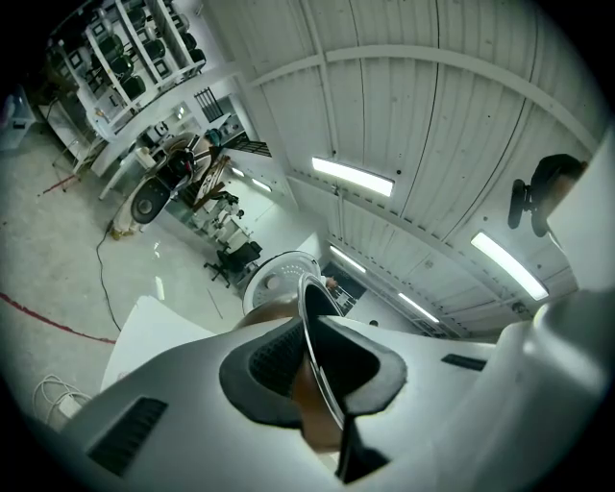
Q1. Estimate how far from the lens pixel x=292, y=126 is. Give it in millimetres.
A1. About 2175 mm.

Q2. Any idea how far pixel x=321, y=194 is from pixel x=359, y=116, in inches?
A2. Approximately 76.9 in.

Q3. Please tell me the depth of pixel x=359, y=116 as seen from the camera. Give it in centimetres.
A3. Approximately 132.5 cm.

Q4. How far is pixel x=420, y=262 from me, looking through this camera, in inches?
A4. Pixel x=420, y=262 sits about 93.6 in away.

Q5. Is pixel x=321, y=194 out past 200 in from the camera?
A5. no

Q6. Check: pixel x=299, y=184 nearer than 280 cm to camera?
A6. no

